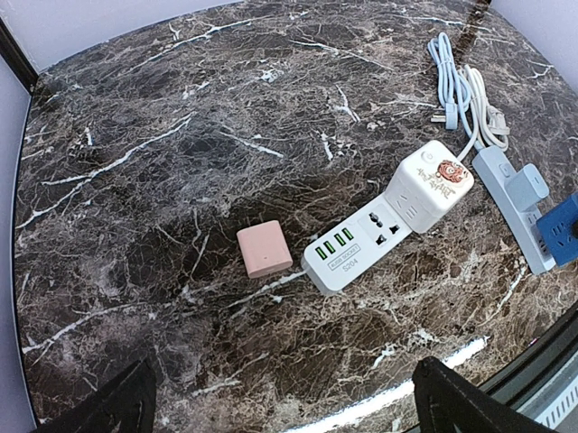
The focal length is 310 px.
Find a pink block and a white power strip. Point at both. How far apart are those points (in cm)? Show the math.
Pink block: pixel (264, 245), depth ≈ 27.9 cm
White power strip: pixel (341, 254), depth ≈ 27.2 cm
Offset in the image plane ≈ 7.0 cm
Depth offset = 27.9 - 27.2 = 0.7 cm
Straight-line distance = sqrt(offset in the image plane^2 + depth offset^2) = sqrt(7.0^2 + 0.7^2) = 7.0 cm
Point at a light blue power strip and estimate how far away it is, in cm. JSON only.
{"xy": [517, 193], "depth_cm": 28.7}
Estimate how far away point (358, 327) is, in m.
0.275
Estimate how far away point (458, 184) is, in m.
0.233
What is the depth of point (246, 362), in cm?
26.2
